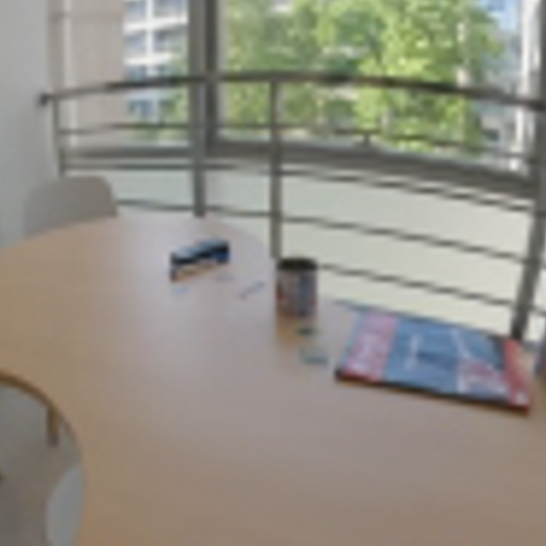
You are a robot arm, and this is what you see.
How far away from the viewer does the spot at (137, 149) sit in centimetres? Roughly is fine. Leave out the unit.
256

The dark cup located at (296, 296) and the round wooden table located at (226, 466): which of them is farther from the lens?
dark cup

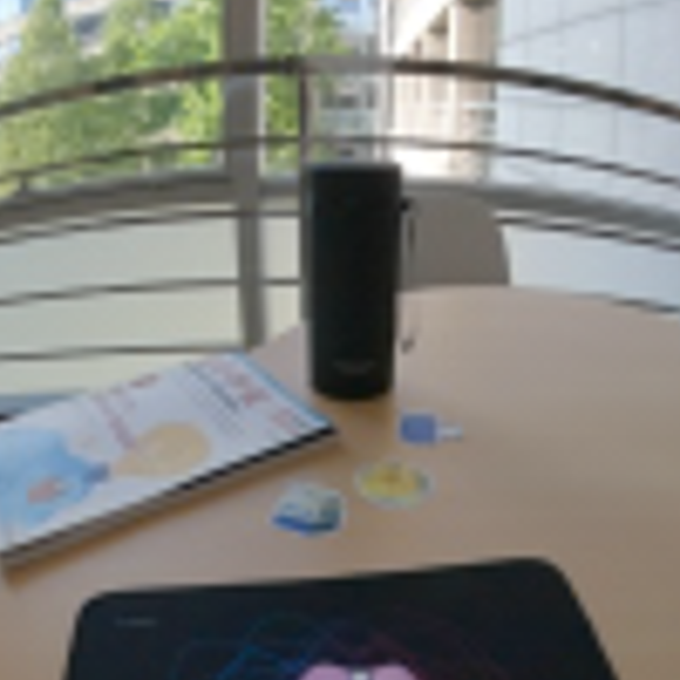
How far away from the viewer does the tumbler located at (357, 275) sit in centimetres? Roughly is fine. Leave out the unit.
50

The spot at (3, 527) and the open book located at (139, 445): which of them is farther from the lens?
open book located at (139, 445)

